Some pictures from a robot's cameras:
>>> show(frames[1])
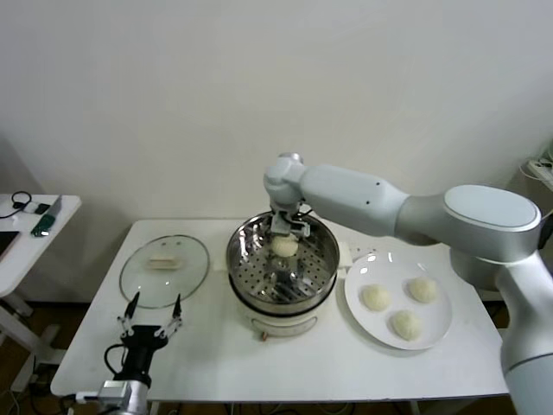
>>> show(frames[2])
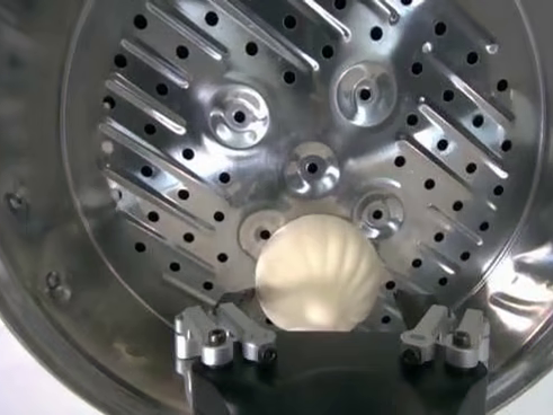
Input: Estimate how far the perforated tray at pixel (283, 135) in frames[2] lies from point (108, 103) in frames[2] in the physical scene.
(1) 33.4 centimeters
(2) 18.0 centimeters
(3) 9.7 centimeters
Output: 3
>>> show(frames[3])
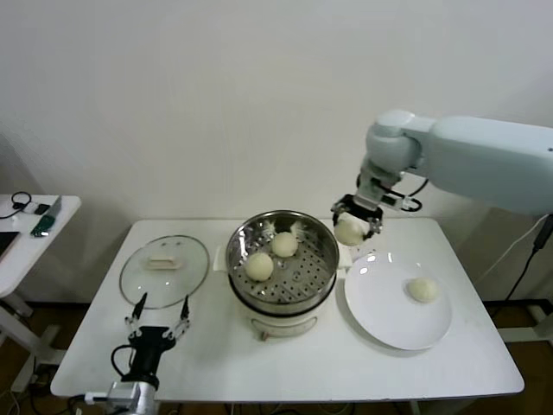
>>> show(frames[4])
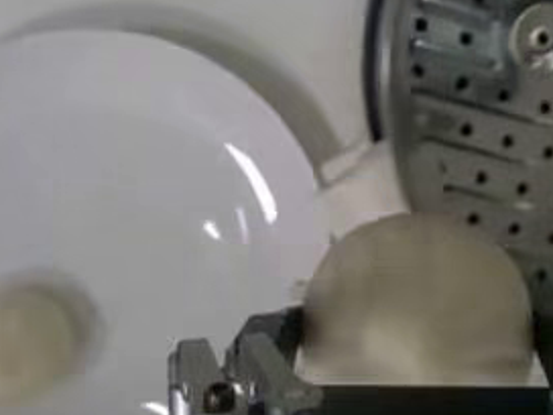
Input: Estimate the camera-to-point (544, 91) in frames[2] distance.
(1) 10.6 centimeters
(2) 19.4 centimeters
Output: 2
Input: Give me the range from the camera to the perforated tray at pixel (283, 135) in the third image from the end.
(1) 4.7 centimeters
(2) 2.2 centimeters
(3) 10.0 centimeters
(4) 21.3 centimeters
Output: 4
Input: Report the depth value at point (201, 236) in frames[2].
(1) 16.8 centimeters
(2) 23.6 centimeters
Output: 2
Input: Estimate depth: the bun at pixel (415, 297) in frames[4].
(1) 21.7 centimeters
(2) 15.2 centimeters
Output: 1
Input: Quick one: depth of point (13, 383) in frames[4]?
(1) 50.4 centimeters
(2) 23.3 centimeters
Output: 1
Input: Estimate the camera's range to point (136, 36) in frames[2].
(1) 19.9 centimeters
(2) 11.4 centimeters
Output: 1
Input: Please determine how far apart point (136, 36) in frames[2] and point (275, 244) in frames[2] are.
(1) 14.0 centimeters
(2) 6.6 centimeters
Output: 1
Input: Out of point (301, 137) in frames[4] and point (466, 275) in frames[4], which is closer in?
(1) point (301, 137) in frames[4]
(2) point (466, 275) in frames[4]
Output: 2
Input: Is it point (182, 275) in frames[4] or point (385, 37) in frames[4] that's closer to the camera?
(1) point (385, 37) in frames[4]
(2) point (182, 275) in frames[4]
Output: 1
